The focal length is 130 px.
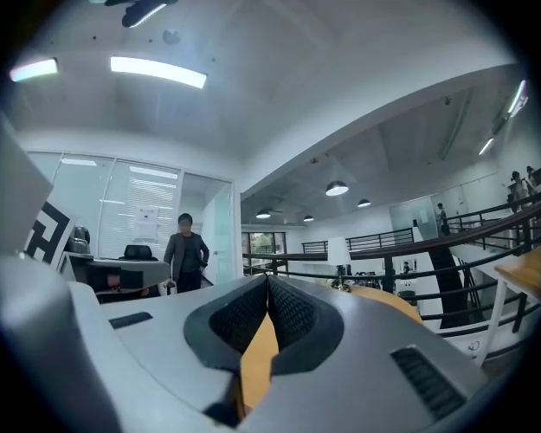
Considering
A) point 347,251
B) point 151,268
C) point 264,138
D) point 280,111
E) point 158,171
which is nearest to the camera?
point 151,268

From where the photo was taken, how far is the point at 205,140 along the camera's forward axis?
2.10m

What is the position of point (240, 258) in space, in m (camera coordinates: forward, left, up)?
(2.158, 0.516, -0.719)

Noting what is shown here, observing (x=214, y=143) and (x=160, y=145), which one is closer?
(x=160, y=145)

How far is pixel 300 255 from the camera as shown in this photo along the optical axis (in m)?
1.43

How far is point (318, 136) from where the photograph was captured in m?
1.26

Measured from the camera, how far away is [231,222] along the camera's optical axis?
223.0 cm

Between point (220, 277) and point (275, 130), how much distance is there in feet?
9.56

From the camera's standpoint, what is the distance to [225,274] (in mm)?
2279

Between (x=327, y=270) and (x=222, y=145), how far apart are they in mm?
6562

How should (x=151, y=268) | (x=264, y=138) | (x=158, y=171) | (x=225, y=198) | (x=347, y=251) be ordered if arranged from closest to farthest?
1. (x=151, y=268)
2. (x=347, y=251)
3. (x=158, y=171)
4. (x=264, y=138)
5. (x=225, y=198)

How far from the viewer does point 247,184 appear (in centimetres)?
231.7

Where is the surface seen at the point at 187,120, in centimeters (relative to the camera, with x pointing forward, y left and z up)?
(180.5, 149.4, 172.3)

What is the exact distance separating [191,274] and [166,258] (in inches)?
14.55

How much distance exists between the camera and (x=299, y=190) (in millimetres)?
5242

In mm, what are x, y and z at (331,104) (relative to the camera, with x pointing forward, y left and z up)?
(1138, -692, 1269)

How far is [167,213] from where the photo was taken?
1.58 m

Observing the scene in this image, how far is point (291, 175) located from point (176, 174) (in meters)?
3.31

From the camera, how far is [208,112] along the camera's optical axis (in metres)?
1.80

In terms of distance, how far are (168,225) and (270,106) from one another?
2.51 metres

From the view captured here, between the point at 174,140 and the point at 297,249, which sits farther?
the point at 297,249

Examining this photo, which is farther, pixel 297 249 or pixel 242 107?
pixel 297 249

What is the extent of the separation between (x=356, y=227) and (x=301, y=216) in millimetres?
2608
